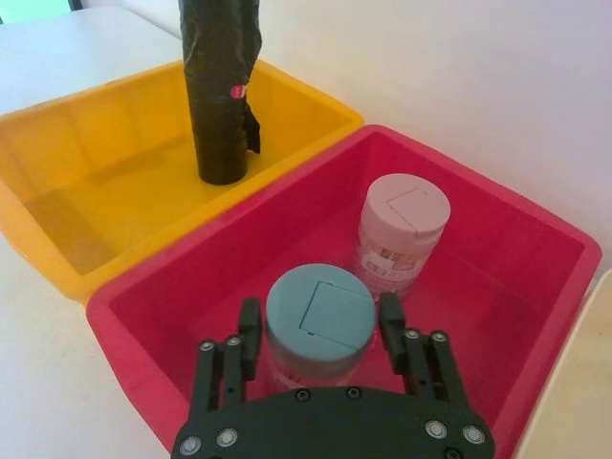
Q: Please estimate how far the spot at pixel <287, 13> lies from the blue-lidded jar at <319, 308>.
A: 33.9 centimetres
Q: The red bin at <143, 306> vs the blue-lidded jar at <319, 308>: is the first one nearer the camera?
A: no
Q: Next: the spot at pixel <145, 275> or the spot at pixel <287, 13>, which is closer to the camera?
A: the spot at pixel <145, 275>
